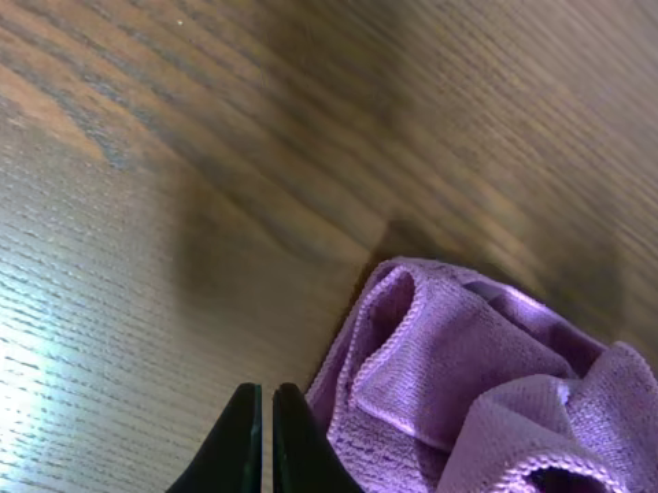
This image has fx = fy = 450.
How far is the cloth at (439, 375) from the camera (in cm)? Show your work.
Actual span ≈ 14.0 cm
Edges: (317, 375), (651, 375)
Span in pixels = 651 - 317 = 334 px
Distance from the camera = focal length * actual span / span in pixels = 450 * 14.0 / 334 = 18.9 cm
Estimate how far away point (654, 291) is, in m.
0.250
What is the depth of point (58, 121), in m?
0.156
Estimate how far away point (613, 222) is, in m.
0.236
